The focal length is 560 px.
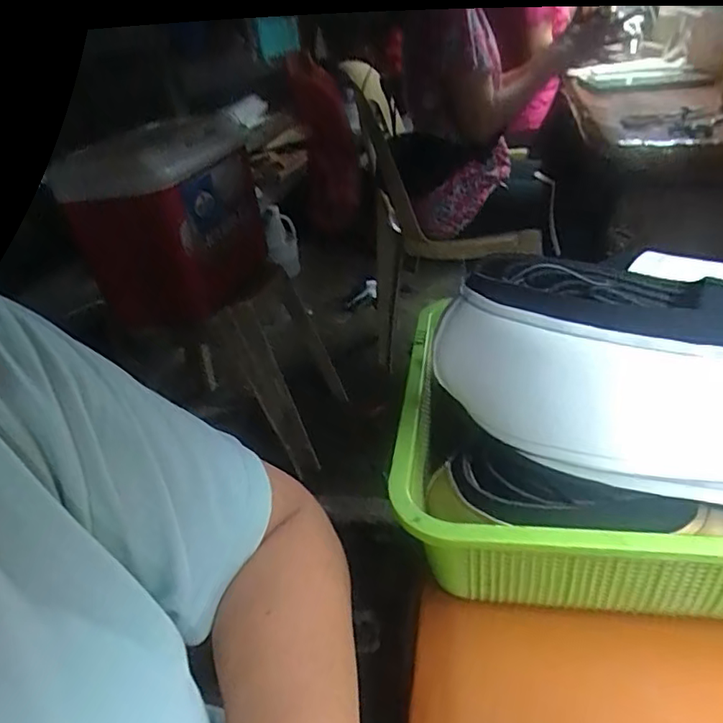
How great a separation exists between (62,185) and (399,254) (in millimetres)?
752

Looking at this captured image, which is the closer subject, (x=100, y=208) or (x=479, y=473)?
(x=479, y=473)

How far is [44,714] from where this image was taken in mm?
197

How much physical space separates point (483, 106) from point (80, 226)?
962 mm

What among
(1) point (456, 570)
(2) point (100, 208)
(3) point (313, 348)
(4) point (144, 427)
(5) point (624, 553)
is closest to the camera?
(4) point (144, 427)

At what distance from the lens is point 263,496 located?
0.334m

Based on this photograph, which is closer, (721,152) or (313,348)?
(721,152)

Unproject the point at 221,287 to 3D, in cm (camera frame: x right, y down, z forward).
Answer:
(-26.3, -13.9, 106.4)

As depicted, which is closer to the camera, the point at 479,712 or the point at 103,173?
the point at 479,712

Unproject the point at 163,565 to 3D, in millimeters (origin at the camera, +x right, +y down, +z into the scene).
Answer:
(-96, 99, 274)

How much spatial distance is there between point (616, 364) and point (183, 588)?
247 mm

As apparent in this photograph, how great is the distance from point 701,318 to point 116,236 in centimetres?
90.5

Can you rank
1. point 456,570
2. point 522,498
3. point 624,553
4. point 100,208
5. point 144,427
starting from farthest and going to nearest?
point 100,208, point 456,570, point 522,498, point 624,553, point 144,427

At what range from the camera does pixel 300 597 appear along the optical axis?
30.0 centimetres

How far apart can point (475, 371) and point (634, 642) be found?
206 millimetres

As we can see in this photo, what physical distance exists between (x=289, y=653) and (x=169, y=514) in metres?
0.089

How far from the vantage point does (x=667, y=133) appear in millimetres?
984

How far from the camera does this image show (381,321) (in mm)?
1515

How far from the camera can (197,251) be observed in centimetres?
101.8

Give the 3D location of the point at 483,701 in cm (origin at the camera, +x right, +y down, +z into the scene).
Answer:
(7.8, 21.6, 36.0)

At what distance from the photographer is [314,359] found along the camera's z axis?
4.539 feet

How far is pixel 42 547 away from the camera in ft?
0.717

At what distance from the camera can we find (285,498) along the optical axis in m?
0.358
